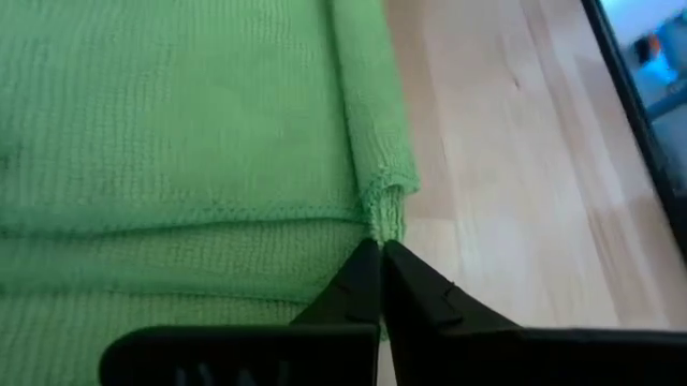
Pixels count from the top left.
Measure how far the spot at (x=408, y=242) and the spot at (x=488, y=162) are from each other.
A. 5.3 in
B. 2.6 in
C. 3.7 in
B.

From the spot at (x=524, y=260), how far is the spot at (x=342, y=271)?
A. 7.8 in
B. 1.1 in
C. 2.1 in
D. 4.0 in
D.

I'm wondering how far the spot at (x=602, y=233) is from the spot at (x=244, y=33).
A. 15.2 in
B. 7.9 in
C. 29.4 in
B.

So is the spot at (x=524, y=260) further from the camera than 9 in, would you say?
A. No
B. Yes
A.

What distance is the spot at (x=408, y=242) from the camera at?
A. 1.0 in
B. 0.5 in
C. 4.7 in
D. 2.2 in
C.

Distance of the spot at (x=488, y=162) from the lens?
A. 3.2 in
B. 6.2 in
B.

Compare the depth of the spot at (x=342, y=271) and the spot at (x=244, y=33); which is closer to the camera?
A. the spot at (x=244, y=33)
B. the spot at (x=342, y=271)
B.

